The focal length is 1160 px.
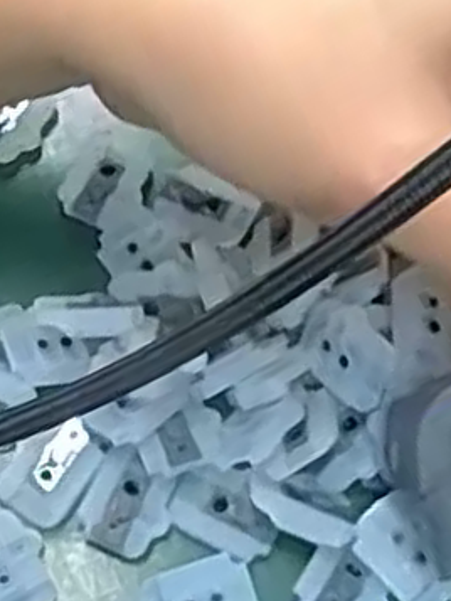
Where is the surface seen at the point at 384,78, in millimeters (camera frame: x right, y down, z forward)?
(24, -33, 174)

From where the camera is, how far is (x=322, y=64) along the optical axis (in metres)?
0.172

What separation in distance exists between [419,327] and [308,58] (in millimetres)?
81

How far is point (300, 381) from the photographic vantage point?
22.9 cm

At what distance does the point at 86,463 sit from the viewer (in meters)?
0.232

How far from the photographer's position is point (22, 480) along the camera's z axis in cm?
22.9

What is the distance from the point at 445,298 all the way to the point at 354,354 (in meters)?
0.023

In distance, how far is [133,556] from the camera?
8.95 inches

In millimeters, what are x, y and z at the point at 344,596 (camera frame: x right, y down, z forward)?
(22, 56, 223)

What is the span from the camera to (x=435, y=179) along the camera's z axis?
0.163m

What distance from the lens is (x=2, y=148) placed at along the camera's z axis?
25.6 centimetres

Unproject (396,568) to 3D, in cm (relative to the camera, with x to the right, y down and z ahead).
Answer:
(3.3, 5.2, 22.8)

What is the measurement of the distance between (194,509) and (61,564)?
1.11 inches

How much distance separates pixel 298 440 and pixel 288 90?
0.081 m

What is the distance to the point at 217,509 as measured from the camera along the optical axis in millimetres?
231

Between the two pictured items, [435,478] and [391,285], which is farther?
[391,285]

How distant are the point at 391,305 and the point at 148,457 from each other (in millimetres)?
58

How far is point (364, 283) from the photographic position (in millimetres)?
238

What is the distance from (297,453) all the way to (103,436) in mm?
38

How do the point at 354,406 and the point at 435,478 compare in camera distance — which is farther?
the point at 354,406
